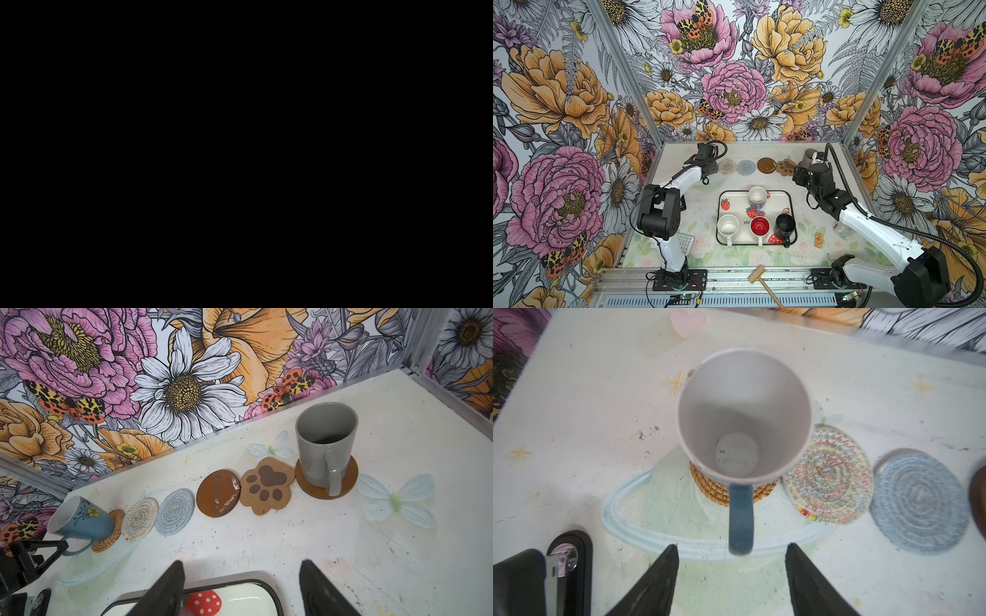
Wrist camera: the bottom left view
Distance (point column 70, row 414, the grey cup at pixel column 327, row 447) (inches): 25.1
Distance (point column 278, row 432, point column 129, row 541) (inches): 17.6
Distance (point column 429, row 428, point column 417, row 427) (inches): 0.7
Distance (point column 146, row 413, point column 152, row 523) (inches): 11.3
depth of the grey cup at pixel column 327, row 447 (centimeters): 22.7
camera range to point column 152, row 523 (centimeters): 42.3
